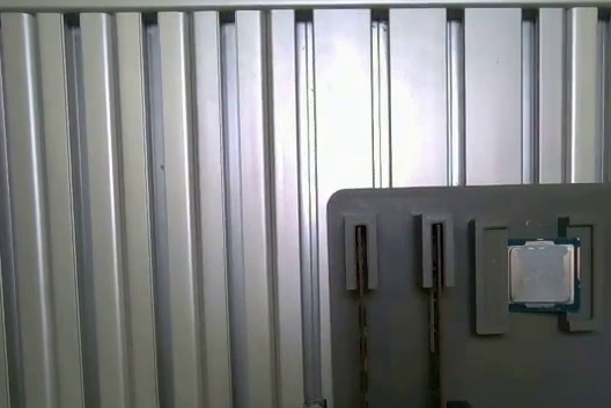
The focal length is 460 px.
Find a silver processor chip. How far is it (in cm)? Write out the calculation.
Pixel: (543, 266)
Edges: (509, 273), (576, 273)
Span in the image = 576 - 509 = 67 px
Actual span ≈ 3.2 cm
Distance = focal length · actual span / span in the image = 460 · 3.2 / 67 = 22.0 cm
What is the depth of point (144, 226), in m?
0.24
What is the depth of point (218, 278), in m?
0.24
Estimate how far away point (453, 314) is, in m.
0.24
